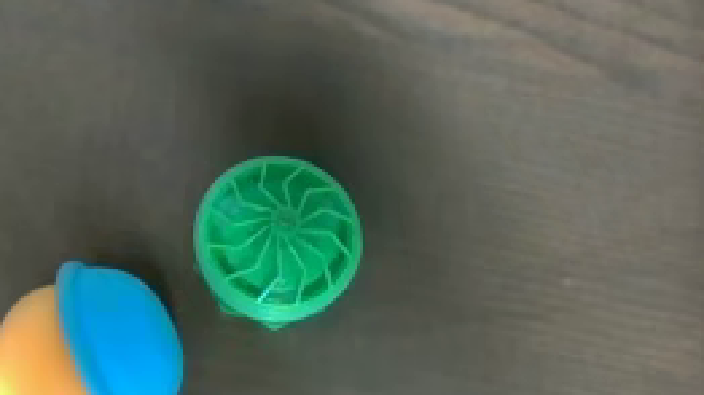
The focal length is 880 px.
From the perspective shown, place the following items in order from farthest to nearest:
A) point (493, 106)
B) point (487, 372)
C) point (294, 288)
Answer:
point (493, 106)
point (487, 372)
point (294, 288)

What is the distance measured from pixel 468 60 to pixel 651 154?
0.08m

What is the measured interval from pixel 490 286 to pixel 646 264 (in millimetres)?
61

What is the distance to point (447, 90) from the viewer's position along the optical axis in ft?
1.07

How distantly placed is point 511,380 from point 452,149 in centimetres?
8.4

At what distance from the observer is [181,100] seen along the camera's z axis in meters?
0.30

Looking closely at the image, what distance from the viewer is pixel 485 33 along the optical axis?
1.103 ft

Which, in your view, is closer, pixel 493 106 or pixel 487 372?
pixel 487 372

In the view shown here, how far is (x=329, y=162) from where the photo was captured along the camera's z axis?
30.6cm

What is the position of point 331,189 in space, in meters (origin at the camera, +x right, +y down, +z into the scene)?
(-0.007, -0.002, 0.275)

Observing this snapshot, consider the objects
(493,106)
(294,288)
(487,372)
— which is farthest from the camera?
(493,106)

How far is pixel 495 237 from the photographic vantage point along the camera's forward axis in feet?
1.02

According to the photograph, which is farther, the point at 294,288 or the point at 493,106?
the point at 493,106

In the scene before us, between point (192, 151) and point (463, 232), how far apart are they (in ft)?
0.32

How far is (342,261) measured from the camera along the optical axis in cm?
26.9

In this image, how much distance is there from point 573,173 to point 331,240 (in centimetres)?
10.6

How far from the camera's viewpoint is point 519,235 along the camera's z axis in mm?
312

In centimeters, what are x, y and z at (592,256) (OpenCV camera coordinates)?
(8.6, 2.1, 31.6)

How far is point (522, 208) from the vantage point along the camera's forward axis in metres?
0.32

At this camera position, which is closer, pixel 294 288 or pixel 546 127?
pixel 294 288

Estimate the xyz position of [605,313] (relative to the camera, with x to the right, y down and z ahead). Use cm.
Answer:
(8.9, 4.1, 30.9)

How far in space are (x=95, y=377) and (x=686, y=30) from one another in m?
0.27

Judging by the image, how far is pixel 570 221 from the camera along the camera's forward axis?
318 mm
